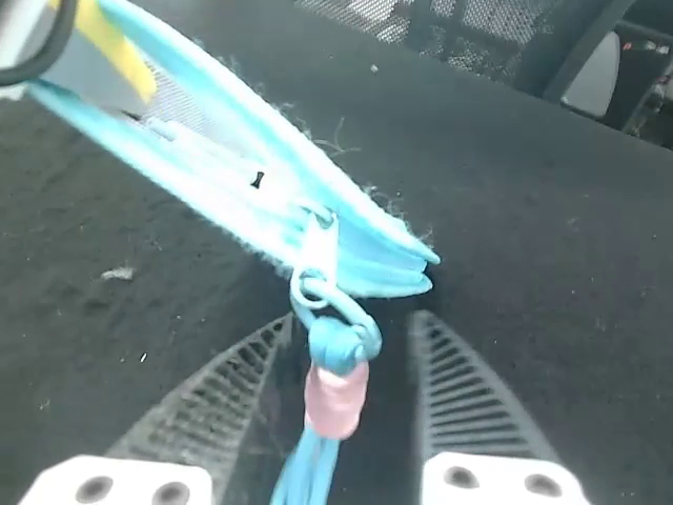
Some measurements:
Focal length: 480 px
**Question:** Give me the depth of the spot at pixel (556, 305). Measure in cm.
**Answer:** about 28.1 cm

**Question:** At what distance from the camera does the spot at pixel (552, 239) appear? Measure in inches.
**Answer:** about 12.3 in

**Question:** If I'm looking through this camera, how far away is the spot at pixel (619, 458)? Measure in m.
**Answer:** about 0.230 m

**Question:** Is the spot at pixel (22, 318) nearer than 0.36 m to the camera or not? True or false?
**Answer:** true

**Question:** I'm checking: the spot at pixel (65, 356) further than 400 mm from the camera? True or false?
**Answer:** false

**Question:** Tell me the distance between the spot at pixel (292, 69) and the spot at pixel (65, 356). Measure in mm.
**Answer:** about 293 mm

